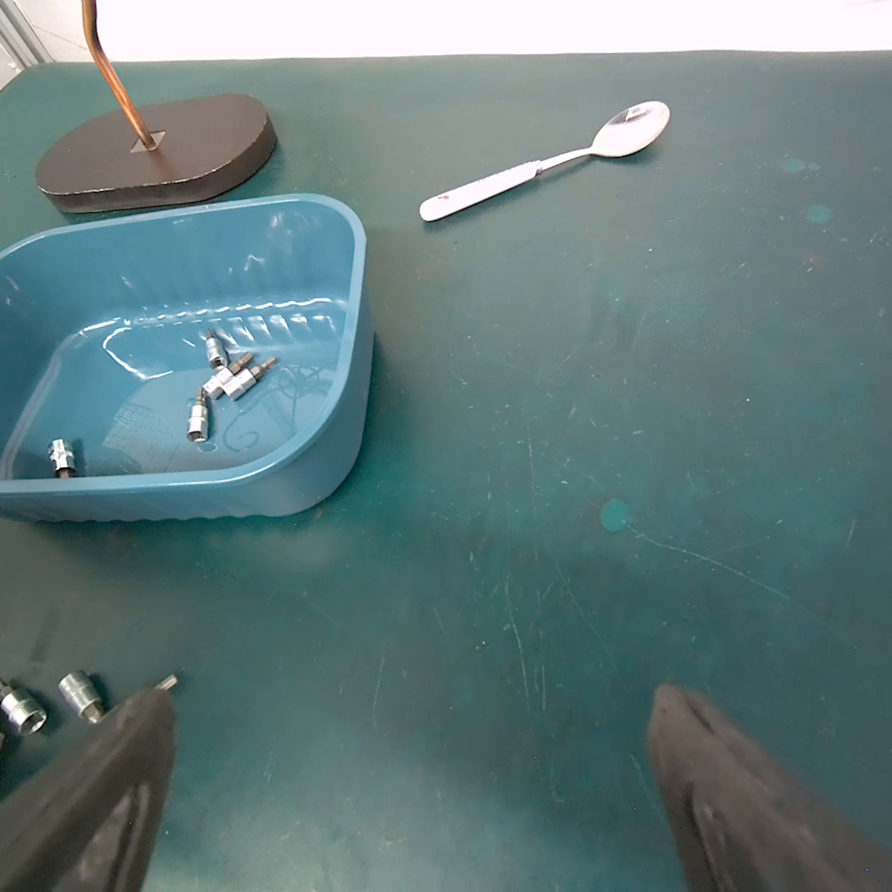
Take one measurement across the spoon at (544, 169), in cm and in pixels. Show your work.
Real size ≈ 18.7 cm
Opposite edges: (431, 221), (669, 113)
Size in the image = sqrt((669 - 431)^2 + (221 - 113)^2) = 261 px
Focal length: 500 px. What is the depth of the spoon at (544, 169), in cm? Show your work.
Distance from the camera = focal length * real size / size in the image = 500 * 18.7 / 261 = 35.8 cm
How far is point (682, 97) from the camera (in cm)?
39.1
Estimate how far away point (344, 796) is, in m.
0.196
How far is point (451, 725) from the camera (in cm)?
20.2
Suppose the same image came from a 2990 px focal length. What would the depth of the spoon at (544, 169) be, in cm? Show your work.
Distance from the camera = focal length * real size / size in the image = 2990 * 18.7 / 261 = 214.2 cm
